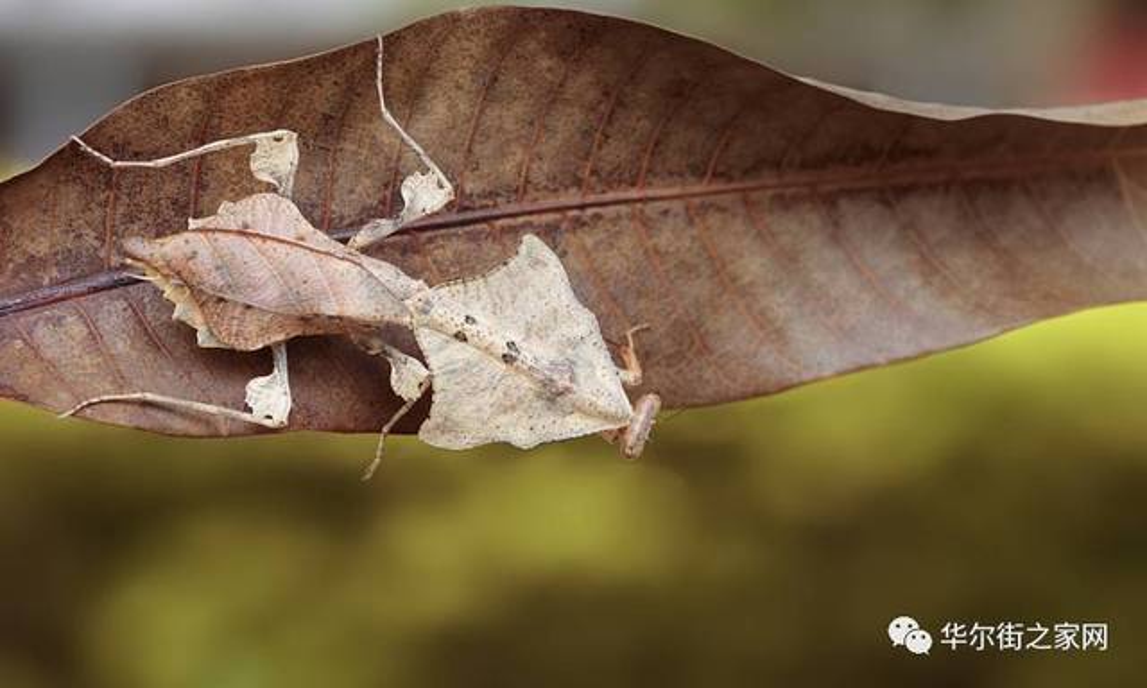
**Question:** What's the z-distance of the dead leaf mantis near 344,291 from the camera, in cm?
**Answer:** That's 22.6 cm.

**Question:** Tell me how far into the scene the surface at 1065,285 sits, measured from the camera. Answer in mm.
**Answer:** Looks like 238 mm.

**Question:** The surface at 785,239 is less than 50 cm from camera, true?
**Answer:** Yes.

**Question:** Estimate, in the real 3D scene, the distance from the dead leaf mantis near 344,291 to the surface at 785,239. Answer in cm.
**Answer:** Roughly 5.2 cm.

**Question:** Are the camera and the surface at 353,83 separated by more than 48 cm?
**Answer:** No.

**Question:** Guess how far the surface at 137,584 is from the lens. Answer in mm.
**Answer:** Roughly 210 mm.

